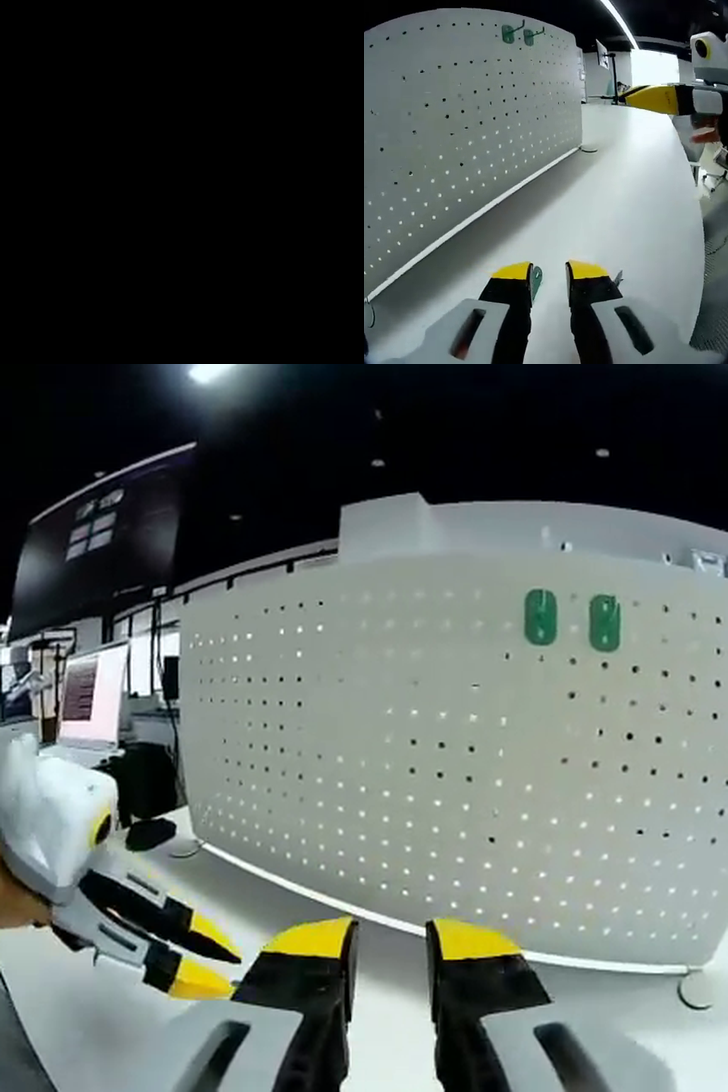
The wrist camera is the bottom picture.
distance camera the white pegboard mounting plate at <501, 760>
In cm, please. 27.3 cm
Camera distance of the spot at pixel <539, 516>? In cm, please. 220.6 cm
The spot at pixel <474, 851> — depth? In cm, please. 29.3 cm
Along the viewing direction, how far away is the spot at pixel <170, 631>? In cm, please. 461.2 cm
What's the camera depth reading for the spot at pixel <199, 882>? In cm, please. 40.5 cm
